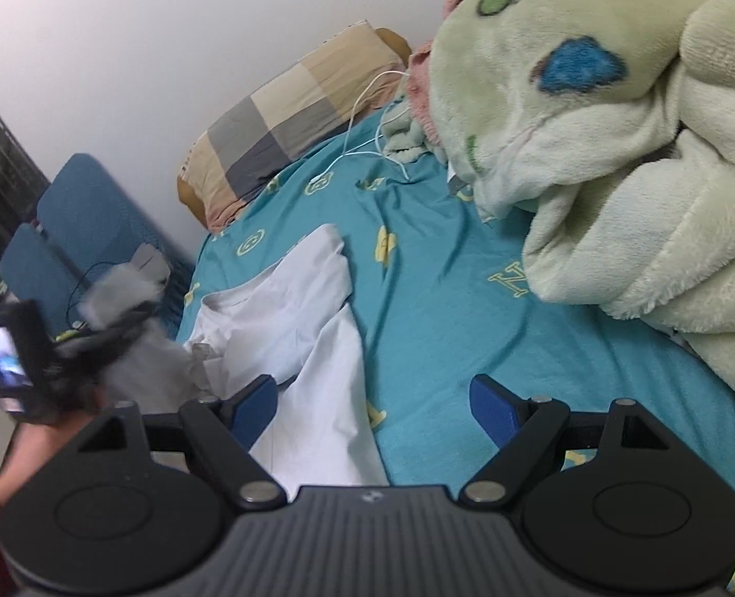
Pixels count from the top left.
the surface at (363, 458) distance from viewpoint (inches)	11
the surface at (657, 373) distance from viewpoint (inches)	9
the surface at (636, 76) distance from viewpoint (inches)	6
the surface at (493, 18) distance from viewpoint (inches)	10
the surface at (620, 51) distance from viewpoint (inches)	6
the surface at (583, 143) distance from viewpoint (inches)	8
